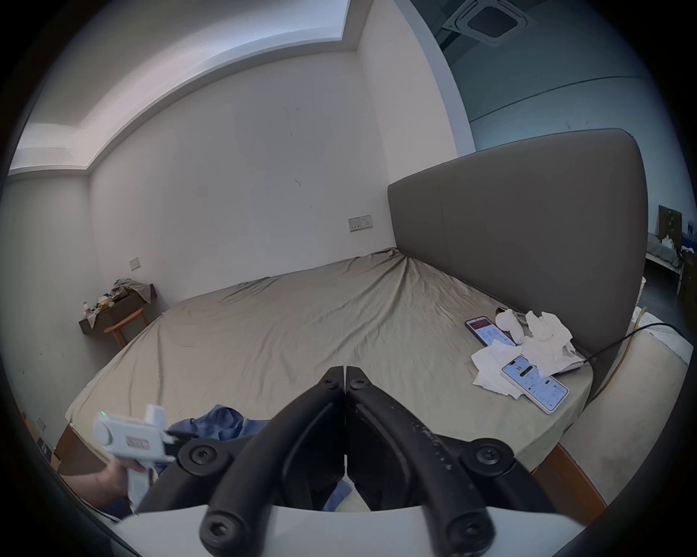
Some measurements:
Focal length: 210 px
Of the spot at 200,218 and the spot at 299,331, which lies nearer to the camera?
the spot at 299,331

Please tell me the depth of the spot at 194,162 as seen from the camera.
roughly 118.5 cm

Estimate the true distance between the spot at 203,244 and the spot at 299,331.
roughly 130.9 cm

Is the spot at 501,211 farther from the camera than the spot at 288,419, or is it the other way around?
the spot at 501,211

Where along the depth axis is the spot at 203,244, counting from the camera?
roughly 140.1 cm

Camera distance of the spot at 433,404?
roughly 33.2 cm

